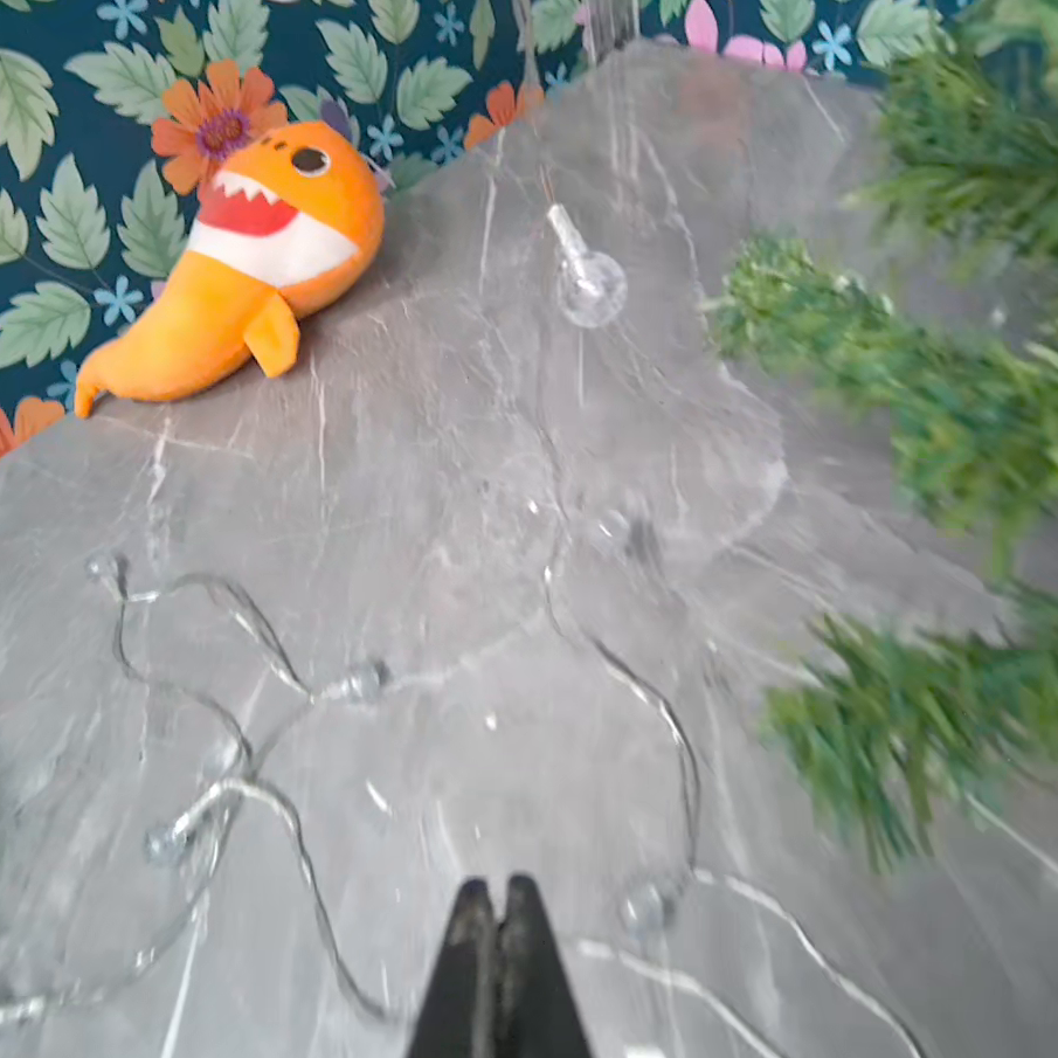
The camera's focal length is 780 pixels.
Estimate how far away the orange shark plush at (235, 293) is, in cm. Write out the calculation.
True span ≈ 19.2 cm
Edge pixels: (154, 400), (350, 144)
Span in the image = √((350 - 154)² + (400 - 144)²) = 322 px
Depth = focal length × true span / span in the image = 780 × 19.2 / 322 = 46.5 cm
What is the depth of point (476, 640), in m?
0.348
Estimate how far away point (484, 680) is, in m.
0.334
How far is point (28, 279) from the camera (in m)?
0.548
